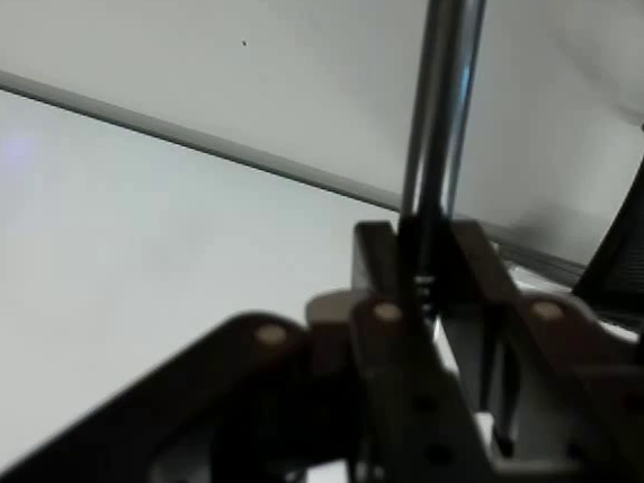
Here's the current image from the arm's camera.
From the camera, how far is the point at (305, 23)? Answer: Approximately 133.0 cm.
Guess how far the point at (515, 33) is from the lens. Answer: The camera is 139.3 cm from the point at (515, 33).
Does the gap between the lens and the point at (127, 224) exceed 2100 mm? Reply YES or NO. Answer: NO
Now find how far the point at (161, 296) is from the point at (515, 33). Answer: ~73.0 cm
